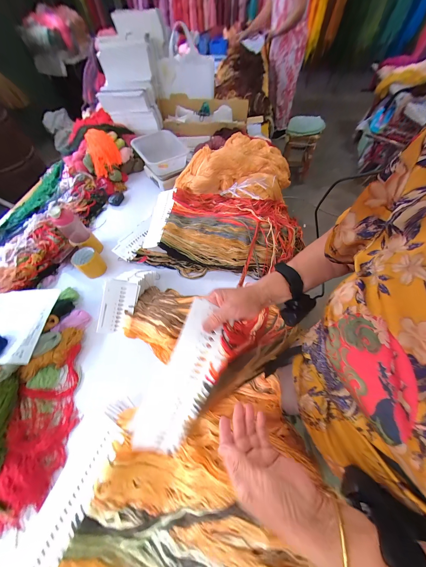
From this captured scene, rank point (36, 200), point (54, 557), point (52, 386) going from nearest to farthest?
1. point (54, 557)
2. point (52, 386)
3. point (36, 200)

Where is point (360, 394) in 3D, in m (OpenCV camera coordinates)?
(0.147, 0.110, 0.187)

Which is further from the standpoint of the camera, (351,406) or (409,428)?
(351,406)

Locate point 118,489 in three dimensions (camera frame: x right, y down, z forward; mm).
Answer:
(-164, 357, 326)

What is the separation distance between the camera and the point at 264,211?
0.674 meters

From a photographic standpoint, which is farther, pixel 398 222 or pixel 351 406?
pixel 351 406

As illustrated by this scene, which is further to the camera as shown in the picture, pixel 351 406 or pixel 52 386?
pixel 52 386

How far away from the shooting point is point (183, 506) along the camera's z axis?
32.0 centimetres

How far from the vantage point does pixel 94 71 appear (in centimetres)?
117.6

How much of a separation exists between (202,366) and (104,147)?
110.7cm

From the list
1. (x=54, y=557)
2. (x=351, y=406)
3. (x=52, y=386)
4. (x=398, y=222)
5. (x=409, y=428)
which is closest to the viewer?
(x=409, y=428)

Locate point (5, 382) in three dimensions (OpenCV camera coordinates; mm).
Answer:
(-494, 237, 448)

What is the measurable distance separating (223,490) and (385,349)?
1.204 ft

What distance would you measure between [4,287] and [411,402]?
0.954 meters

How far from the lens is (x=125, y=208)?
91.7 centimetres

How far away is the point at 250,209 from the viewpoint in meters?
0.688

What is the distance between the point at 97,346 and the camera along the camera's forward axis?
22.43 inches

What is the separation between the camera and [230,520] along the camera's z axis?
0.308 m

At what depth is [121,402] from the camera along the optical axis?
0.421 meters

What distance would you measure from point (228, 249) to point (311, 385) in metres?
0.457

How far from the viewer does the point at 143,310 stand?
19.91 inches

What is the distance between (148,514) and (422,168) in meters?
0.586

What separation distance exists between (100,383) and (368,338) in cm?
60.8
